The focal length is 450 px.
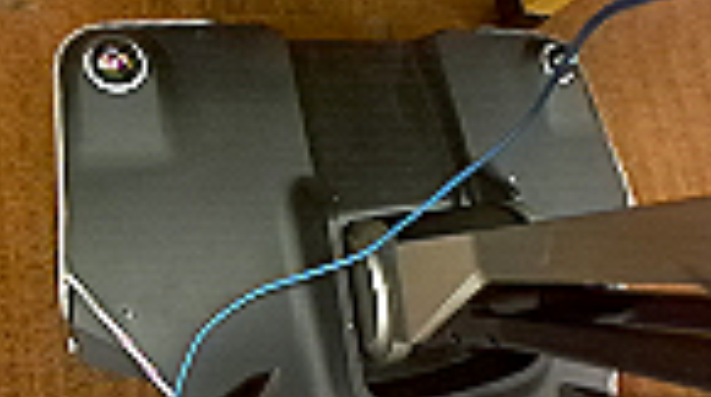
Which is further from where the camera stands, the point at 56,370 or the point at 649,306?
the point at 56,370

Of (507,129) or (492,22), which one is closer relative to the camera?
(507,129)

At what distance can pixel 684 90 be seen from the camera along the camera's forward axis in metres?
1.121

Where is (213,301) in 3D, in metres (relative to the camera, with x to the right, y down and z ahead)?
(-0.121, 0.088, 0.372)

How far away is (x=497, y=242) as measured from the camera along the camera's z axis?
0.252m

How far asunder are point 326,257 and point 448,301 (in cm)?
12.1

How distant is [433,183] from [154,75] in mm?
314

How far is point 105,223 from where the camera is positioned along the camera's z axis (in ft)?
1.220

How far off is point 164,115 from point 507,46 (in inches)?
17.01

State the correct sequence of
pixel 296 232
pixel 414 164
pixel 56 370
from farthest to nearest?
1. pixel 56 370
2. pixel 414 164
3. pixel 296 232

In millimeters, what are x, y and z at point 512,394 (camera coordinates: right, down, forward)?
(153, 192, 440)

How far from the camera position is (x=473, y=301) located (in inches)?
11.59

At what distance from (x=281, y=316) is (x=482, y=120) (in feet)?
1.090

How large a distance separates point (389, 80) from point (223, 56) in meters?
0.206

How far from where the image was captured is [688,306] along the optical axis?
23.1 centimetres

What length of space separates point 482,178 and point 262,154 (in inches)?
9.80

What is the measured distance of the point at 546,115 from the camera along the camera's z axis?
0.577m

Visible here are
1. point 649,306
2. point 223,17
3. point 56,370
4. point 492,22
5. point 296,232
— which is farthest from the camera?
point 492,22

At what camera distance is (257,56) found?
461 millimetres

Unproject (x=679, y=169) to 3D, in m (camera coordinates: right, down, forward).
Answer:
(0.756, -0.069, 1.071)

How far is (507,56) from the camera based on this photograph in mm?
582

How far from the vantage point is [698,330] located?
213mm
